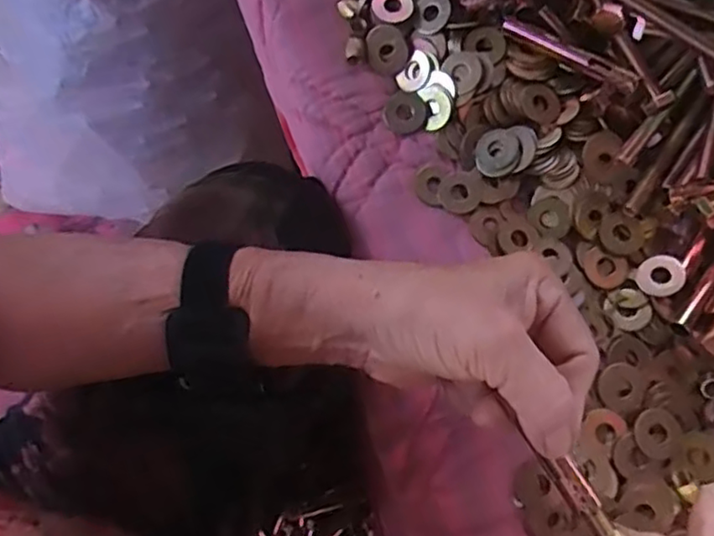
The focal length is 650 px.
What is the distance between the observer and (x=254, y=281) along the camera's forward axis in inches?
10.94

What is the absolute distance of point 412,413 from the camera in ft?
1.128

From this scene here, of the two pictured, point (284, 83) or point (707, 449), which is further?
point (284, 83)

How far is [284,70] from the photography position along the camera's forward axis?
0.400m

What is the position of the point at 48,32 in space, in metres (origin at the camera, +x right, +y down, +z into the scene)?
(-0.289, -0.221, 0.611)

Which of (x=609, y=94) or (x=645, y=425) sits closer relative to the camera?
(x=645, y=425)

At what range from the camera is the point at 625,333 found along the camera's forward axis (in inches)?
13.92

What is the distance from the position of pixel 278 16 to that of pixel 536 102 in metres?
0.167

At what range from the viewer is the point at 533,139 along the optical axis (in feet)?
1.204

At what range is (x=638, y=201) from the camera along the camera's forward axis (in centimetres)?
36.2

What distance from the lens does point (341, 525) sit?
0.703m

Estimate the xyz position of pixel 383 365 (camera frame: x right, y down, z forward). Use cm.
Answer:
(1.1, 4.1, 27.8)

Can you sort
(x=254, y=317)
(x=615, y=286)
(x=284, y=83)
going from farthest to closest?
1. (x=284, y=83)
2. (x=615, y=286)
3. (x=254, y=317)

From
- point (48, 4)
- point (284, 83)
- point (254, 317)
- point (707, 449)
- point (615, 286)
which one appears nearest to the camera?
point (254, 317)

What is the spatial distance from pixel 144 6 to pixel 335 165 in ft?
1.157

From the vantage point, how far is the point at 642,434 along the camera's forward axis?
332 mm

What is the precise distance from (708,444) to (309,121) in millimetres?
281

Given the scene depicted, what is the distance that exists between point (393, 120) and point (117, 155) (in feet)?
1.469

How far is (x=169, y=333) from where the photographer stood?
0.292 metres

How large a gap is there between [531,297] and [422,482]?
0.435 ft

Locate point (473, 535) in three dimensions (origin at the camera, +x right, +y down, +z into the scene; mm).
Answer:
(58, 133, 325)

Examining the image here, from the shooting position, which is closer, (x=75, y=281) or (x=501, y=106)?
(x=75, y=281)

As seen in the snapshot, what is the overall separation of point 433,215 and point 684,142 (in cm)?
15.3
